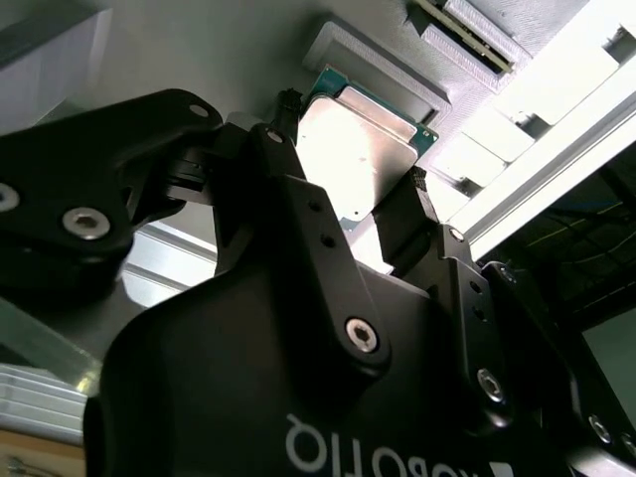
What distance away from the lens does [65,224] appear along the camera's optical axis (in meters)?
0.062

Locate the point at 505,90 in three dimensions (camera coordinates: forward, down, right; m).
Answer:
(0.167, -0.062, 0.081)

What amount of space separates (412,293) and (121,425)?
0.231 feet

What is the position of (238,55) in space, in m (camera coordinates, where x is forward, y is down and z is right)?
(0.153, -0.071, -0.030)

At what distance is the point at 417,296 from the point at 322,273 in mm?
36

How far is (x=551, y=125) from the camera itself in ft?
0.578

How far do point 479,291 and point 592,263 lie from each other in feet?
5.203

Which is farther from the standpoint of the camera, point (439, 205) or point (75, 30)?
point (439, 205)

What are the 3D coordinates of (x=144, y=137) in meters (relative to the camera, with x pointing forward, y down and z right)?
(0.089, -0.023, -0.039)

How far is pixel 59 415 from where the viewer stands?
418 mm

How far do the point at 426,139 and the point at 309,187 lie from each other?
3.06 inches

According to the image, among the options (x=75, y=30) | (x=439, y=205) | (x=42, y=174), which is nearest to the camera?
(x=42, y=174)

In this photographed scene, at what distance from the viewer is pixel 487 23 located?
118mm

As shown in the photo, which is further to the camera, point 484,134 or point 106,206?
point 484,134

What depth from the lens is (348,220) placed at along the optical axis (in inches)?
6.76

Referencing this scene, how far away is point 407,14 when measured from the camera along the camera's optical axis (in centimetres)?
13.8

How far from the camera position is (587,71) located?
0.522 feet

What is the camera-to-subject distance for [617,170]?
1075 mm

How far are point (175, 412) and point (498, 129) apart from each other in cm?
17.8

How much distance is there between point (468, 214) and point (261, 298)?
166 millimetres

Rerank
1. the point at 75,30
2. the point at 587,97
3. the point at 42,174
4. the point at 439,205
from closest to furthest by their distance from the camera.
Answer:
the point at 42,174
the point at 75,30
the point at 587,97
the point at 439,205

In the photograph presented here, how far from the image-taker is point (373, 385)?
0.072 meters

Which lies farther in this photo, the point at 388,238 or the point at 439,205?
the point at 439,205
